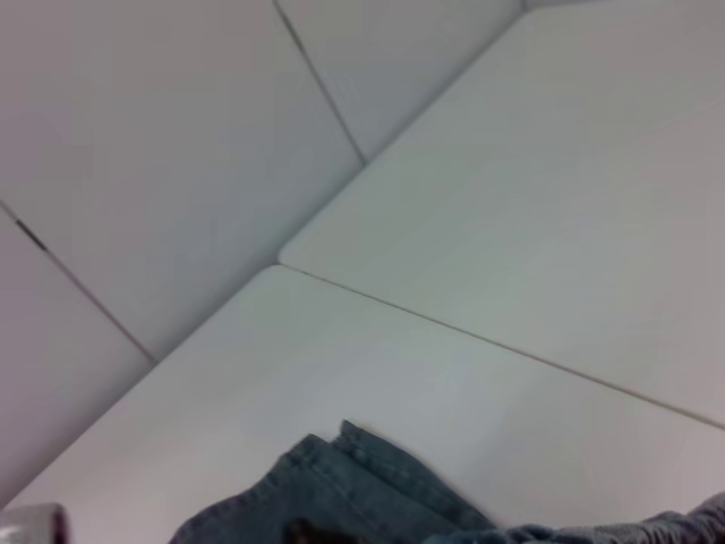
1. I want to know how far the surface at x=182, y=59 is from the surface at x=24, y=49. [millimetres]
160 millimetres
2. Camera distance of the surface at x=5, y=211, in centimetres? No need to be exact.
Approximately 69 centimetres.
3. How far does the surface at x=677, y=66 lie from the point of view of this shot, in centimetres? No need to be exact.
Estimated at 76 centimetres.
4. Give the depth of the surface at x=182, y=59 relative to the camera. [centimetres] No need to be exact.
It's about 76 centimetres away.
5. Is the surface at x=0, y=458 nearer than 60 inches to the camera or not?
yes
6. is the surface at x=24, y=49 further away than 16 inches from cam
yes
